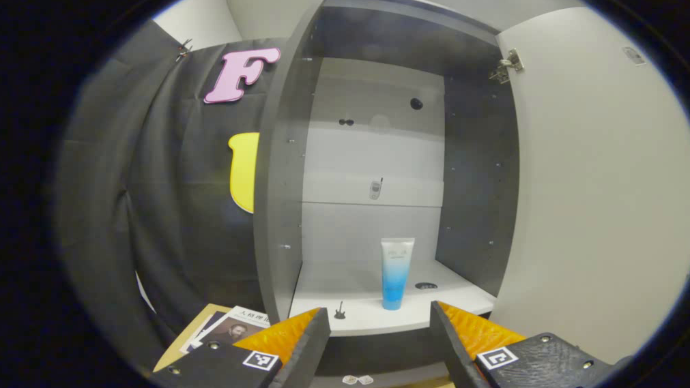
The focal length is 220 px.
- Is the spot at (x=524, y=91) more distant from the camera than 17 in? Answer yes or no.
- no
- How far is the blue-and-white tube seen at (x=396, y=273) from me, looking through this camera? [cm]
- 29.9 cm
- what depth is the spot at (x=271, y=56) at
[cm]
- 77.1 cm
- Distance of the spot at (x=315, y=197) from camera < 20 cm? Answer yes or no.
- no
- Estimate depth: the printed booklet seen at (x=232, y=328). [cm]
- 44.0 cm
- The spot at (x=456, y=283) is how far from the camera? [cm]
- 38.1 cm
